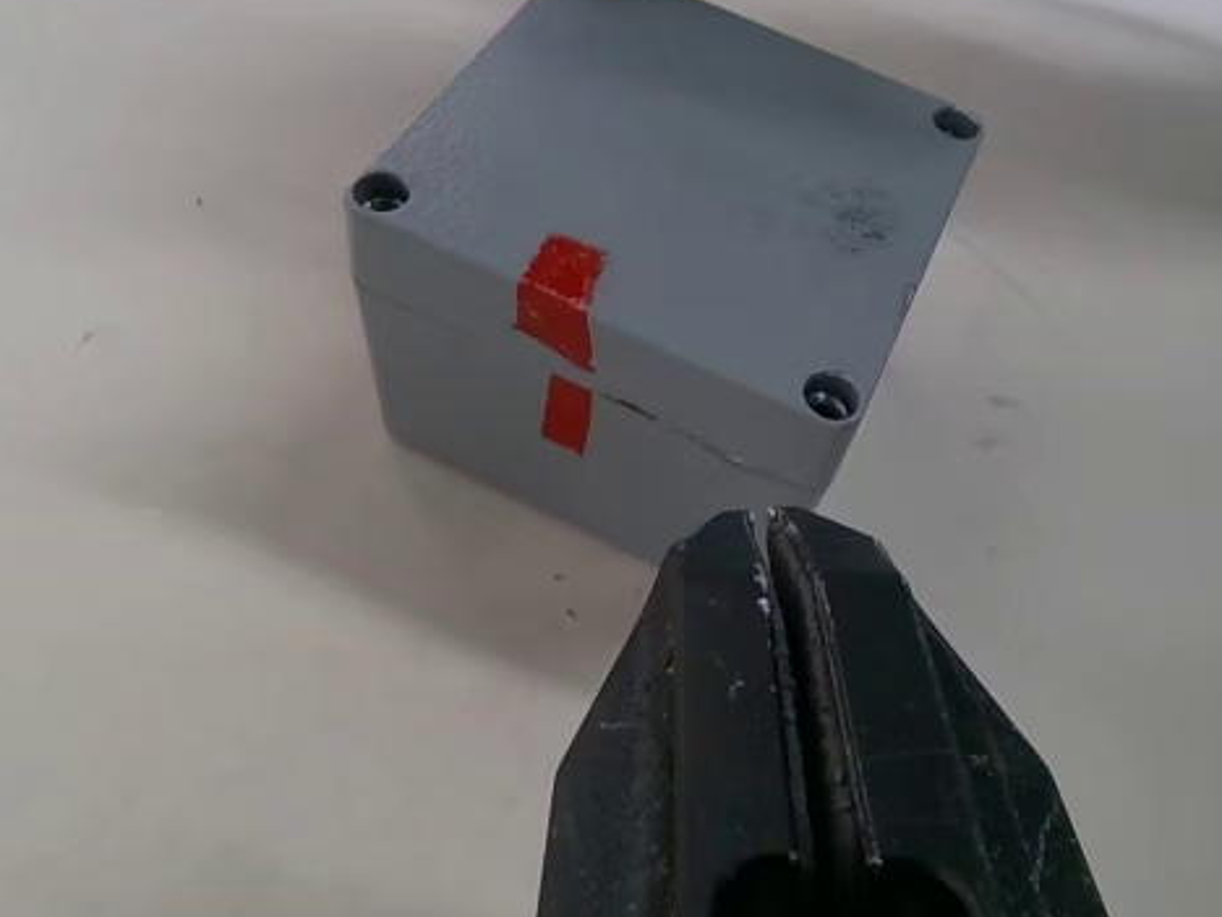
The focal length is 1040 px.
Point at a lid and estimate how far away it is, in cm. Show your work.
Position in the image: (688, 178)
Endpoints: (439, 98), (902, 310)
Apparent size = √((902 - 439)² + (310 - 98)²) = 509 px
True size ≈ 7.3 cm
Depth = focal length · true size / apparent size = 1040 · 7.3 / 509 = 14.9 cm
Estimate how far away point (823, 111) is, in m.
0.162
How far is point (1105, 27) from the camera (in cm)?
28.2
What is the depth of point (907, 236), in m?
0.150
